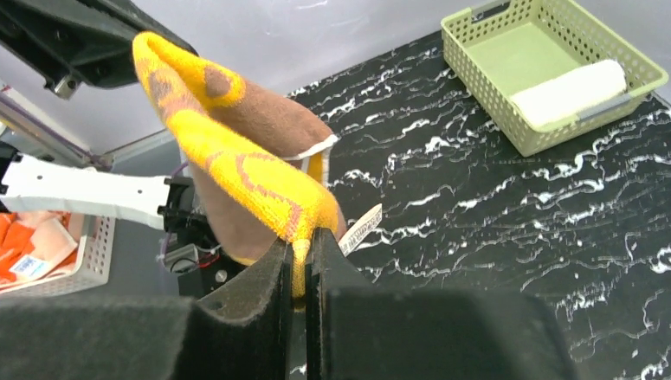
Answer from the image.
Q1. I want to know how far the spot at pixel column 652, row 98 is from the camera.
A1. Depth: 24.3 inches.

Q2. What's the z-distance of the spot at pixel column 637, row 370 from the camera?
A2. That's 17.5 inches.

Q3. how much behind the spot at pixel column 79, row 215 is the spot at pixel column 330, row 61
A3. The spot at pixel column 330, row 61 is 5.5 inches farther back.

Q4. Of the spot at pixel column 207, row 96 and the spot at pixel column 626, row 117, which is a longer way from the camera?
A4. The spot at pixel column 626, row 117 is further.

Q5. Give me the depth of the spot at pixel column 193, row 274.
A5. It's 24.2 inches away.

Q6. Can you estimate how far the spot at pixel column 652, row 98 is from the spot at pixel column 79, row 215?
A6. ~39.0 inches

